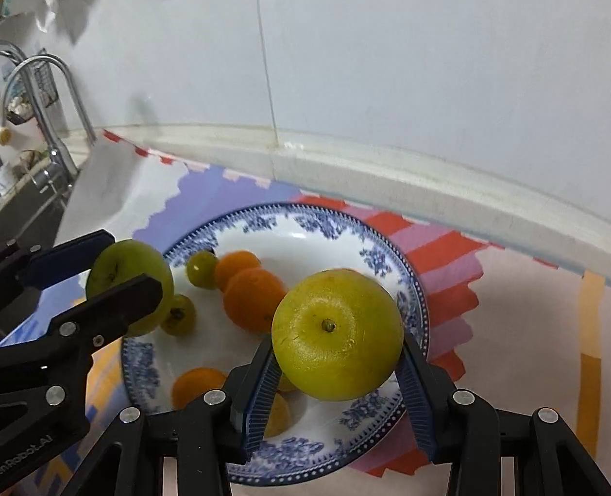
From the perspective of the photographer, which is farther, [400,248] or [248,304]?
[400,248]

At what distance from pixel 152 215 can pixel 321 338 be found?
294mm

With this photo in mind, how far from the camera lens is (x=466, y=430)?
55mm

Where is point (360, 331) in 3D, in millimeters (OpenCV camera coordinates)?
(16, 25, 85)

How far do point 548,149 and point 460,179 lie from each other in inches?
3.03

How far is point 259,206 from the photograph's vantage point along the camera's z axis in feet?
0.876

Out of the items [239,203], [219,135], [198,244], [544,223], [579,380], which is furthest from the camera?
[219,135]

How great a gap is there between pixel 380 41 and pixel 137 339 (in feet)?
0.900

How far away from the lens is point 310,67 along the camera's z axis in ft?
0.691

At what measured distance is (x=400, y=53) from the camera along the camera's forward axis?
168 mm

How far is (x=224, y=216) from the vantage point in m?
0.264

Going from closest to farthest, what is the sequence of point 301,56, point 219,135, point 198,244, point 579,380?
1. point 579,380
2. point 301,56
3. point 198,244
4. point 219,135

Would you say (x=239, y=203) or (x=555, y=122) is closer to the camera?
(x=555, y=122)

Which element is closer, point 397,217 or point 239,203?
point 397,217

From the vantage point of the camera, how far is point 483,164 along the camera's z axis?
19.2 centimetres

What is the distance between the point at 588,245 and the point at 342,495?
25.3cm

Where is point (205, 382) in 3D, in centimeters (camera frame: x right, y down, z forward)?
(-5.7, 7.3, 14.7)

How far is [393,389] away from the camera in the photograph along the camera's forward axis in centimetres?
14.8

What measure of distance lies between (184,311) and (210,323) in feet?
0.073

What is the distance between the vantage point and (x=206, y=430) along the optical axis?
0.202 ft

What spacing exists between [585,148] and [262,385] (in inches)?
9.49

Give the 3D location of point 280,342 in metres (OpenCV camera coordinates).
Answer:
(-0.008, 0.031, 0.094)

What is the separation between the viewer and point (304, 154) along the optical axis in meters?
0.268
